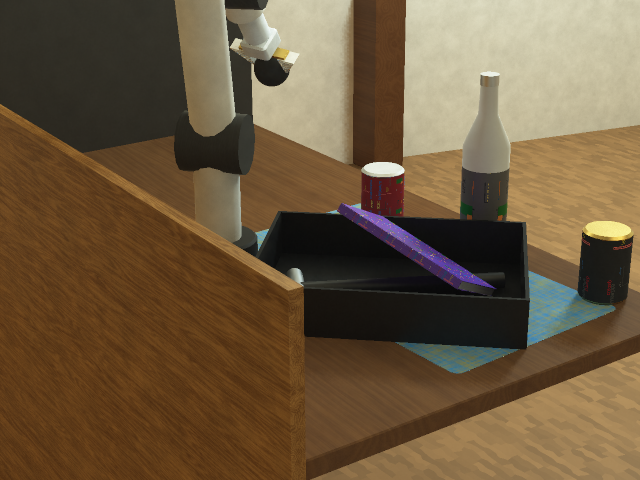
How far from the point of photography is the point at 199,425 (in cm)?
154.9

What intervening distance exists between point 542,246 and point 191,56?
216.0 centimetres

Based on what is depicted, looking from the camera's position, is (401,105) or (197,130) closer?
(197,130)

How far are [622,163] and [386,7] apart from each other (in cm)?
109.1

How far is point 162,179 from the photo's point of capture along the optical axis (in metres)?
2.327

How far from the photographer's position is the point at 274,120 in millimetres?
4315

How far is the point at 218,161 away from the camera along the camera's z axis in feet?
6.071

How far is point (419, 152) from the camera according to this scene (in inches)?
180.94

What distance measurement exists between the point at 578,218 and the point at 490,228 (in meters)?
2.133

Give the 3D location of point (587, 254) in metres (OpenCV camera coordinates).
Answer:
(0.396, 0.021, 1.760)

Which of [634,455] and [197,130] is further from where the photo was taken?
[634,455]

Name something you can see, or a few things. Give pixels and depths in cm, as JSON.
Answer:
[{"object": "book", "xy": [417, 250], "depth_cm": 171.2}, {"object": "ball", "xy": [269, 72], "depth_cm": 216.3}]

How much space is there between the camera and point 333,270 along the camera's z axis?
6.218 ft

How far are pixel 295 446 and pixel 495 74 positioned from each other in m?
0.767

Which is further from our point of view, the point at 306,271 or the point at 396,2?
the point at 396,2

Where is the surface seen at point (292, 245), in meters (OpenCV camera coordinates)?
(-0.045, 0.009, 1.957)

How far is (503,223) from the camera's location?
1890 mm

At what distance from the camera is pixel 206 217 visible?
1901mm
